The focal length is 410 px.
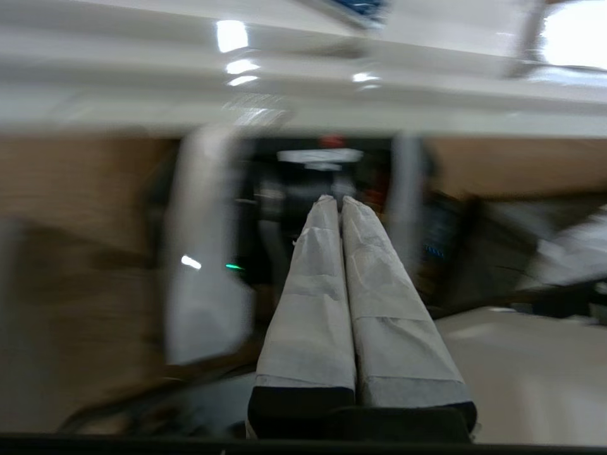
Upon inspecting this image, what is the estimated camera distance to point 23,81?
0.696ft

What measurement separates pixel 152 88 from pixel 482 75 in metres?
0.473

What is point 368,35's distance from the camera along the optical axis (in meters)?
0.466

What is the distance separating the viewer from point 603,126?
1.647 ft

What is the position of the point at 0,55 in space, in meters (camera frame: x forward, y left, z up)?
(0.211, 0.158, 0.090)

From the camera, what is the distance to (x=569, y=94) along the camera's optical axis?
514mm

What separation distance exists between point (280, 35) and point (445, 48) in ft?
0.727

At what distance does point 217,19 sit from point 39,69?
8.73 inches

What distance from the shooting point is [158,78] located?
24.5 cm

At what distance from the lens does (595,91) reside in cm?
56.4

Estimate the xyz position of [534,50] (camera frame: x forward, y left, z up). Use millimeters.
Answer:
(540, -304, 233)

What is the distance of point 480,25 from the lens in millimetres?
517

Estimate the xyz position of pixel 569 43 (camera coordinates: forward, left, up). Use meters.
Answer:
(0.542, -0.352, 0.244)

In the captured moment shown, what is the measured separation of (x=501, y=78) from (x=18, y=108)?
1.884ft

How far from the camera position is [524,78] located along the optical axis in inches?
22.05

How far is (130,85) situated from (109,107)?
0.018 metres

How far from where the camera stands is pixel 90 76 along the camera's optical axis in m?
0.228
